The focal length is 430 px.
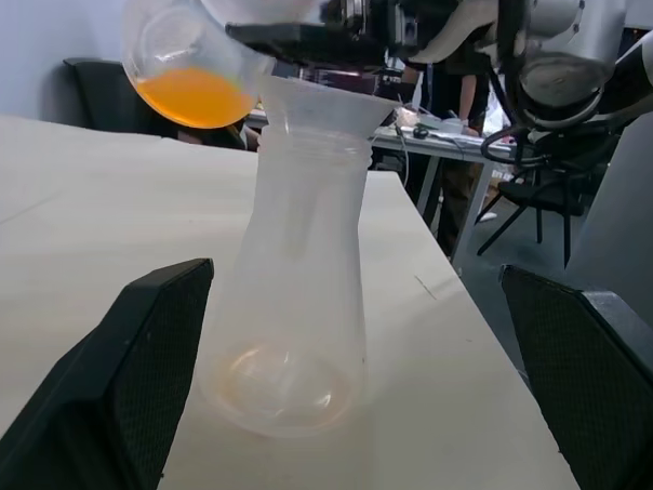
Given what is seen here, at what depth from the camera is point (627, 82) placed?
13.19 inches

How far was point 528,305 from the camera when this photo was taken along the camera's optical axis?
0.089 m

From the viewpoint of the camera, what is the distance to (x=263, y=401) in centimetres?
19.4

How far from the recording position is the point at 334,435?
186mm

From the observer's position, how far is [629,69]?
334 mm

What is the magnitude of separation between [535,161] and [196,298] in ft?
1.227

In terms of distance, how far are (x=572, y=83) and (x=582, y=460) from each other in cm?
28.9

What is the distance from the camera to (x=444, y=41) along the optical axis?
0.242 m

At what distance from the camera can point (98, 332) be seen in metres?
0.064

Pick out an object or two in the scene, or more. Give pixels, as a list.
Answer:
- funnel (318,106)

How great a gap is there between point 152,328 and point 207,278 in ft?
0.106

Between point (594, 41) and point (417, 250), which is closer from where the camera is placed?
point (594, 41)

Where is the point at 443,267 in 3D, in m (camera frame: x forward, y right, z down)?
(0.396, 0.109, 0.021)

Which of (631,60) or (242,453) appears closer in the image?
(242,453)

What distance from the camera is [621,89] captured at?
0.338 meters

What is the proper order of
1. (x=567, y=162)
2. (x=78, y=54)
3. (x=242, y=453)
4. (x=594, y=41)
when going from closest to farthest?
(x=242, y=453) → (x=594, y=41) → (x=567, y=162) → (x=78, y=54)

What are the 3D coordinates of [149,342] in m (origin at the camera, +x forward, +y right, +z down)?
(0.065, -0.027, 0.015)
